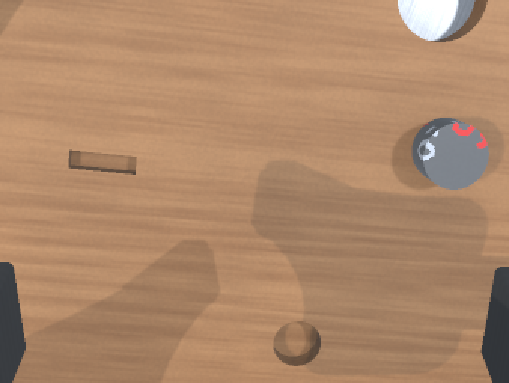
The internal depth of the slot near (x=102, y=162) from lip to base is 4 millimetres.
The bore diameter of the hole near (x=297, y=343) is 12 millimetres.
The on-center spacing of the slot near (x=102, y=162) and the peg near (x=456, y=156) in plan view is 81 millimetres.
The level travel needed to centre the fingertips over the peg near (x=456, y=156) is 53 millimetres.
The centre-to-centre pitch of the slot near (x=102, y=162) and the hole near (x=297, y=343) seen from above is 65 millimetres.
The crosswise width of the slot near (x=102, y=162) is 4 millimetres.
